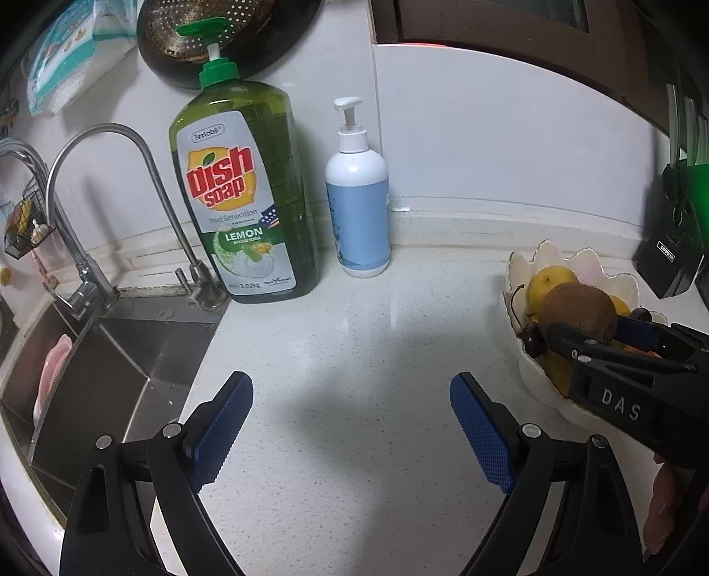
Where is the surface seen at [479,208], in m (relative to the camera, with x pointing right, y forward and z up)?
(0.161, 0.299, 0.116)

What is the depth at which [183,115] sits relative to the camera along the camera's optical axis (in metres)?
0.148

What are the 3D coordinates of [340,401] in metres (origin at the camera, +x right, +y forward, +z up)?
(-0.008, 0.201, -0.078)

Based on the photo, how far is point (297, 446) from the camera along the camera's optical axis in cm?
17.5

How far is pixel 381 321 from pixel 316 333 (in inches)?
2.43

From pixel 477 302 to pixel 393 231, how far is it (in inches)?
5.26

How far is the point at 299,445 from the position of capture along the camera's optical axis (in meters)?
0.176

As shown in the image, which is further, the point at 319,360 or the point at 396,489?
the point at 319,360

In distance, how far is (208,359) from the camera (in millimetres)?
240

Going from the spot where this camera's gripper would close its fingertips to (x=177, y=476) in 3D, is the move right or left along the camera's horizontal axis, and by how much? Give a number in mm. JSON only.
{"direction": "left", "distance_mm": 44}

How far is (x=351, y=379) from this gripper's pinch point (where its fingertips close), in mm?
88

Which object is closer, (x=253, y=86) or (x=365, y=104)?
(x=253, y=86)

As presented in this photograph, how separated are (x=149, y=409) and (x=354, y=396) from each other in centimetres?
21.8

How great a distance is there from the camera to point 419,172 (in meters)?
0.282

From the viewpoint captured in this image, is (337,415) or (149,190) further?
(149,190)

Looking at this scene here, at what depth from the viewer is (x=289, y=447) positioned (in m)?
0.175

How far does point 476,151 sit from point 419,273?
16.0 cm

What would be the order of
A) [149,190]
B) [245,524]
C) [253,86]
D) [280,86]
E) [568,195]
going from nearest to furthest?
[245,524]
[253,86]
[280,86]
[568,195]
[149,190]

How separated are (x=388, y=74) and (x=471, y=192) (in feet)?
0.559

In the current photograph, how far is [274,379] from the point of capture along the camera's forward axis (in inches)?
8.64

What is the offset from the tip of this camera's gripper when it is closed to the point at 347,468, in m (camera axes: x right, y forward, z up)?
(-0.002, 0.030, -0.080)

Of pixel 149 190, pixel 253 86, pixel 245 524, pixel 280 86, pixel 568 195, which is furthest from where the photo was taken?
pixel 149 190

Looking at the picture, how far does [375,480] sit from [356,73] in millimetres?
355

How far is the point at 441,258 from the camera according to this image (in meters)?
0.315

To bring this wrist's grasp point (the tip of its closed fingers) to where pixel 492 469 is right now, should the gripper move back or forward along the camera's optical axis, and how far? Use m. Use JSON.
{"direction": "back", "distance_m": 0.066}

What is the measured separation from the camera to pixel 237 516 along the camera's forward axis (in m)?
0.134

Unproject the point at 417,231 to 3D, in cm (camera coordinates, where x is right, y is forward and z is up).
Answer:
(8.2, 32.0, 8.6)
